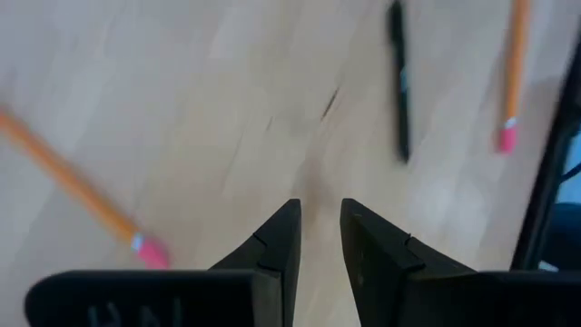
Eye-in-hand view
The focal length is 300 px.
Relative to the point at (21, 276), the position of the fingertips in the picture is higher.
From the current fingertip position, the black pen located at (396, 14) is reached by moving 78 mm right, 93 mm up and 184 mm forward.
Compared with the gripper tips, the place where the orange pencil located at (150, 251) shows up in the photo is lower.
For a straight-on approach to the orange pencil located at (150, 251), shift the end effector 102 mm left and 59 mm down.
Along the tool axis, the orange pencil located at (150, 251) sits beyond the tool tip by 61 mm.
